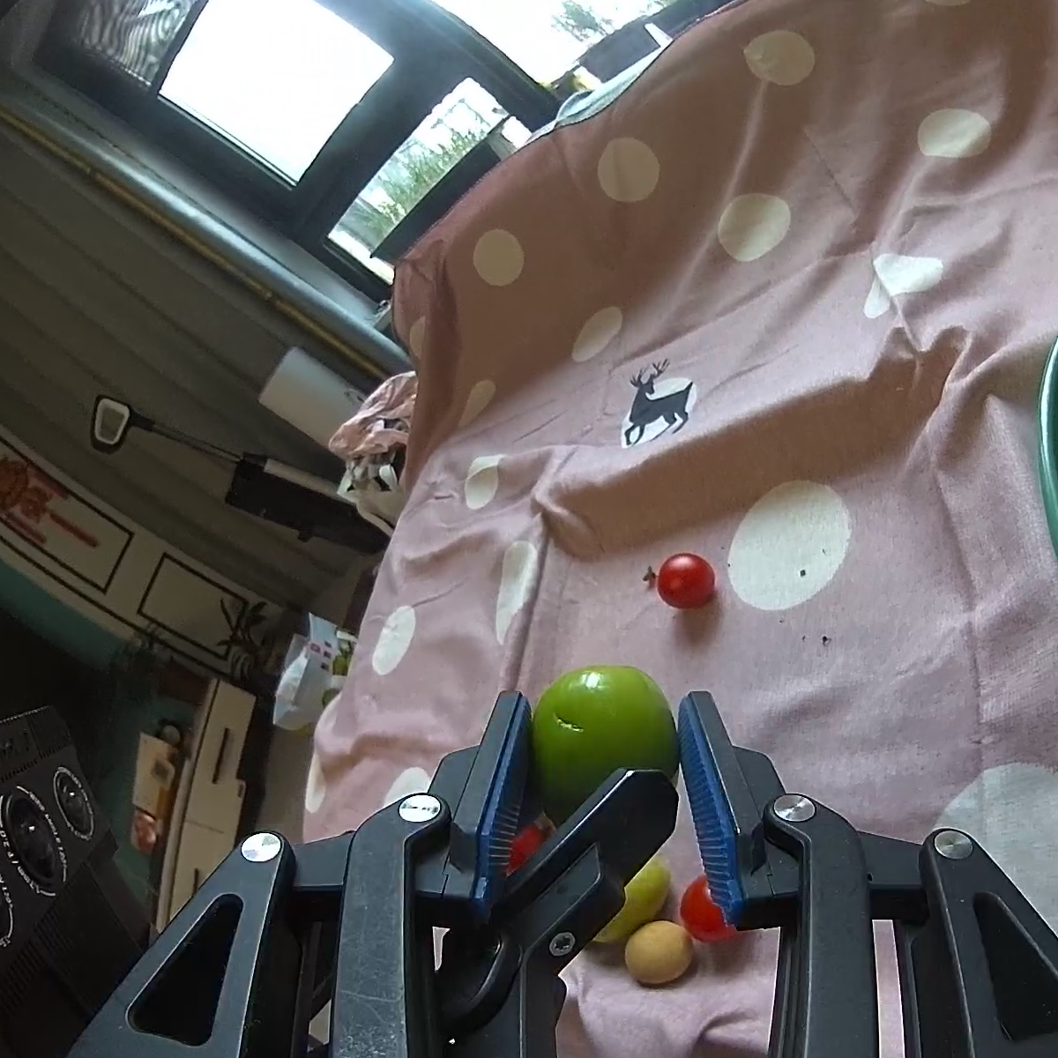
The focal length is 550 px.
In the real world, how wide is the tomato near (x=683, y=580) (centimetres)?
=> 2.9 centimetres.
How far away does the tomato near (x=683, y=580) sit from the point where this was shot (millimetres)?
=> 264 millimetres.
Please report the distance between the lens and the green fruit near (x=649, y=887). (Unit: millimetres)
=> 188 millimetres.
